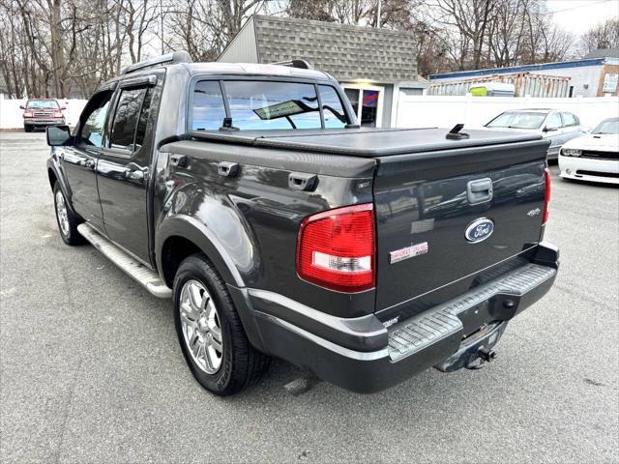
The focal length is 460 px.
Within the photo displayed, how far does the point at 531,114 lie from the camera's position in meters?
12.6

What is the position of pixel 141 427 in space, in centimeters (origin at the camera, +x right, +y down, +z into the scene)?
(-92, 107, 249)

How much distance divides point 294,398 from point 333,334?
3.50 feet

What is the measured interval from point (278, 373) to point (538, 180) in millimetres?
2041

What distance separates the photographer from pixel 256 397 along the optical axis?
2.76m

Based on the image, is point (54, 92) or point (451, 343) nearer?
point (451, 343)

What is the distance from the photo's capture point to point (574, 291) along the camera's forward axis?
447 centimetres

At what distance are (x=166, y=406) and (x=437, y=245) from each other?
1.81 meters

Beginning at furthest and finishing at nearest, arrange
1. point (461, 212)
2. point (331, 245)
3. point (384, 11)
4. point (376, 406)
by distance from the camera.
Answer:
1. point (384, 11)
2. point (376, 406)
3. point (461, 212)
4. point (331, 245)

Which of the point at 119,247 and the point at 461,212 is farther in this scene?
the point at 119,247

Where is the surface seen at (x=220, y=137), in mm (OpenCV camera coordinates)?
(-512, -540, 2605)

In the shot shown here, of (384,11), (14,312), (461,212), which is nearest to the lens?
(461,212)

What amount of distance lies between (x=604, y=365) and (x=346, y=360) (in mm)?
2332

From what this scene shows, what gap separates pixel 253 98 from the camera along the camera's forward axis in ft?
11.6

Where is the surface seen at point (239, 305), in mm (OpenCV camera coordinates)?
(-356, 376, 2312)

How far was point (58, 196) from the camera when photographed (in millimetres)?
5633

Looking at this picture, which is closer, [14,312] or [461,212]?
[461,212]

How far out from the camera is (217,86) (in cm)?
329

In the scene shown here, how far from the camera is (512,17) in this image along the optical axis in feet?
136

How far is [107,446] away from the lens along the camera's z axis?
2.36m

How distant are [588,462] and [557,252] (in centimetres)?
122

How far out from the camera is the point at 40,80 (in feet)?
127

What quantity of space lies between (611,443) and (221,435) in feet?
6.83
